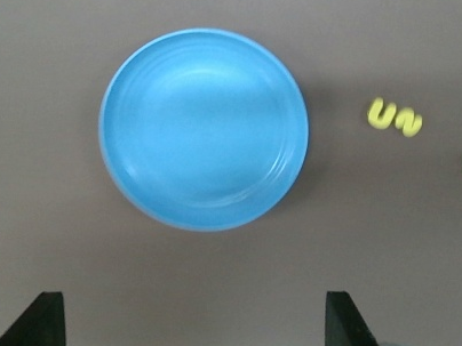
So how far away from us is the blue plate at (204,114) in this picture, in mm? 432 millimetres
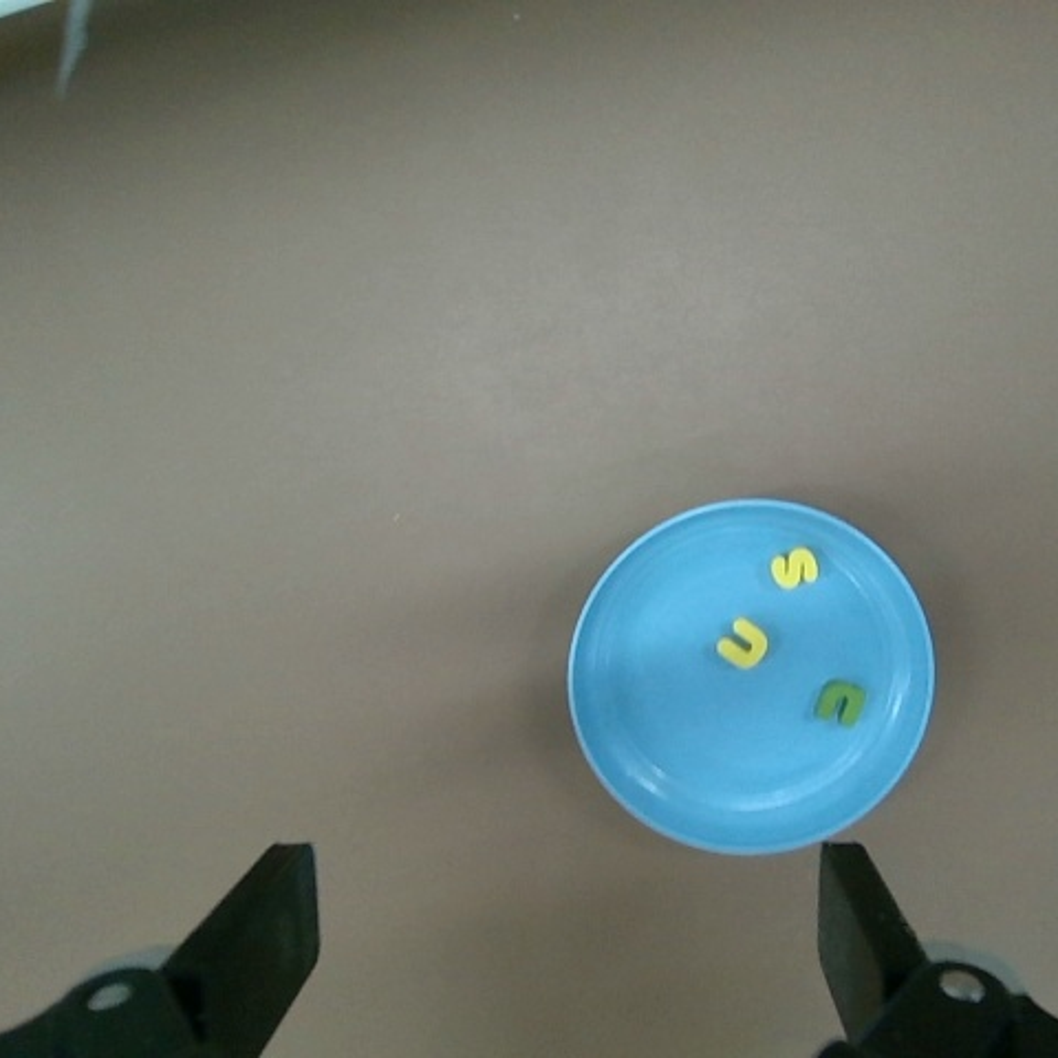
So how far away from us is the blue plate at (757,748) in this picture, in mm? 482 millimetres
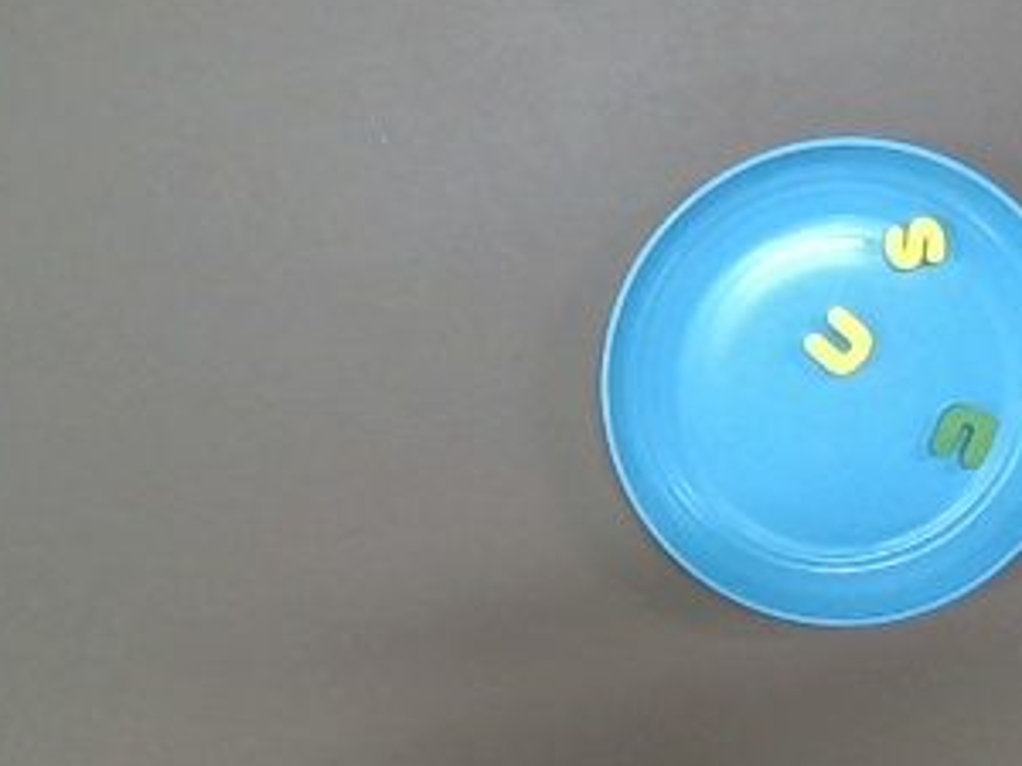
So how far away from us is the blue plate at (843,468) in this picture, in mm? 551 millimetres
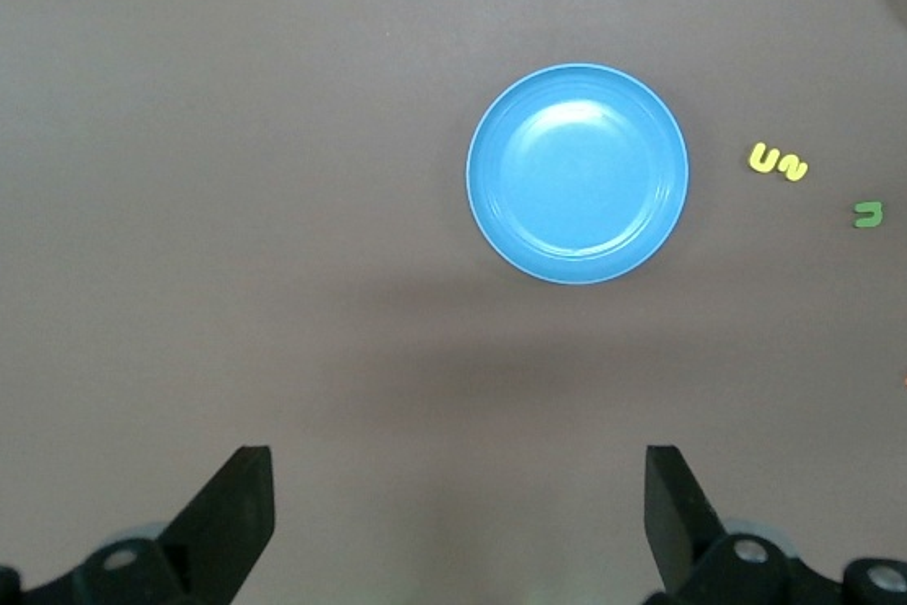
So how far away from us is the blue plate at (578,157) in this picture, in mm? 577 millimetres
